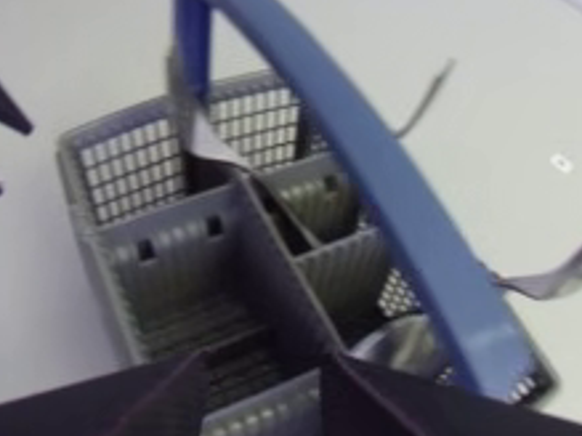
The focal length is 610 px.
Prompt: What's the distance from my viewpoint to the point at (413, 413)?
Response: Around 7 cm

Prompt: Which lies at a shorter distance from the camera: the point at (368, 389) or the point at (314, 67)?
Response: The point at (368, 389)

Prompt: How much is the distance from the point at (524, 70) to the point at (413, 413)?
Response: Around 54 cm

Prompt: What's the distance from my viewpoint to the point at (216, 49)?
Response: Around 52 cm

